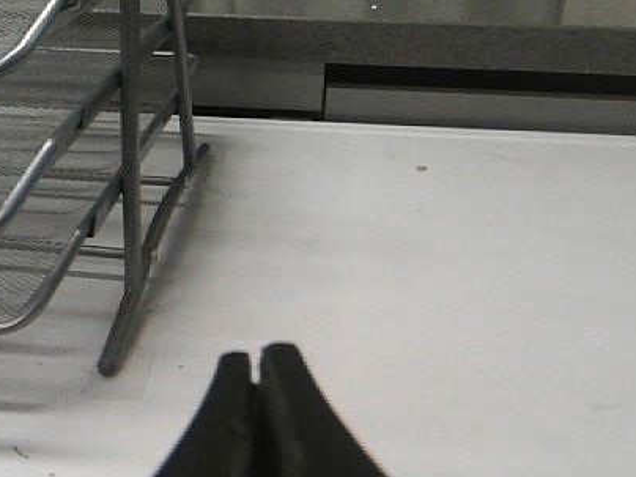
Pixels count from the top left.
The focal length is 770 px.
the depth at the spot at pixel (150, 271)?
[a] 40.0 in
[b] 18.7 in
[b]
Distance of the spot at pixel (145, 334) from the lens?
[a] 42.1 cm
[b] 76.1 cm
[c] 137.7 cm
[a]
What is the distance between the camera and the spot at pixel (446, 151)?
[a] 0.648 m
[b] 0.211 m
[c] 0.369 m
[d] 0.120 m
[a]
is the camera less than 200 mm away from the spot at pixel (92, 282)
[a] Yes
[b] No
[b]
